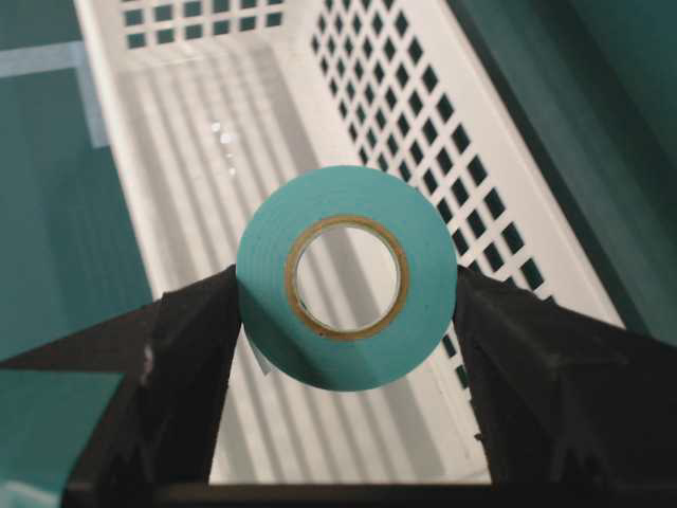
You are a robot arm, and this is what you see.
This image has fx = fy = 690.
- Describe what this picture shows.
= A gripper with dark fingers holds a teal roll of tape above a white plastic basket with a perforated side, on a dark teal surface.
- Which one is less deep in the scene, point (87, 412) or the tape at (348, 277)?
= point (87, 412)
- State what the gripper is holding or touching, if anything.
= The gripper is holding a teal roll of tape between its dark fingers.
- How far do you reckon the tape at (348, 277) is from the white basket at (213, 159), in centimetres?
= 9.9
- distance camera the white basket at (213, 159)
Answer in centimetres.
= 37.2
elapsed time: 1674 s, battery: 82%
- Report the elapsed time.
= 1674 s
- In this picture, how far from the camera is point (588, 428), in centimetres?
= 8.3
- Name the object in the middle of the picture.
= It is a teal roll of tape with a brown cardboard core.
